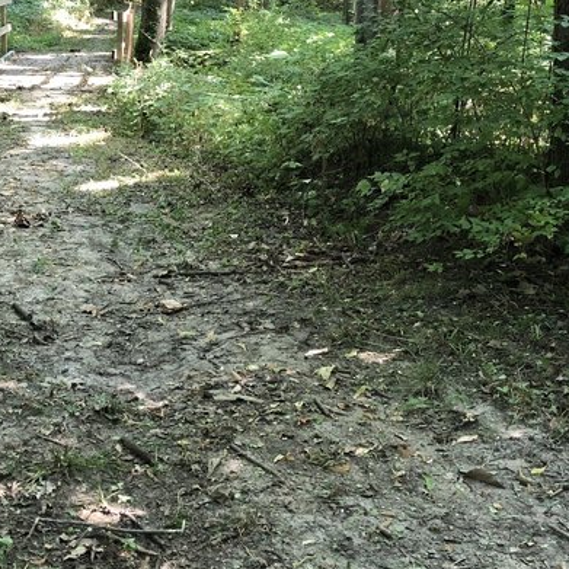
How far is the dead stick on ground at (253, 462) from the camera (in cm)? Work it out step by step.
Edges: (228, 444), (284, 481)
Physical span ≈ 30.3 cm
Span in pixels = √((284 − 228)² + (481 − 444)²) = 67 px
Focal length ≈ 770 px
Distance from the camera = focal length × physical span ÷ span in pixels = 770 × 30.3 ÷ 67 = 348.2 cm
